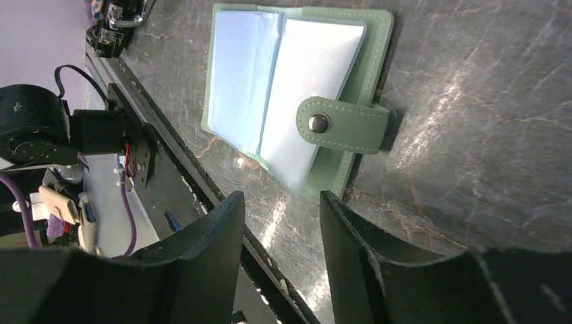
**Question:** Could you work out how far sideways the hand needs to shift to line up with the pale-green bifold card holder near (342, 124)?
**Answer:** 27mm right

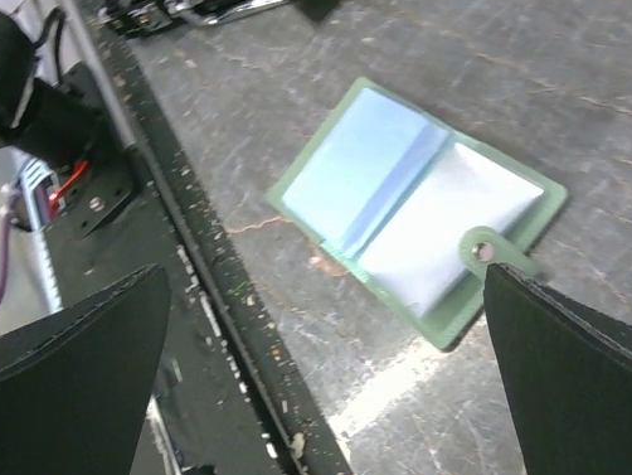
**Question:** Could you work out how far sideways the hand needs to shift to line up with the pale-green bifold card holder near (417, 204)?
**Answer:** 49mm right

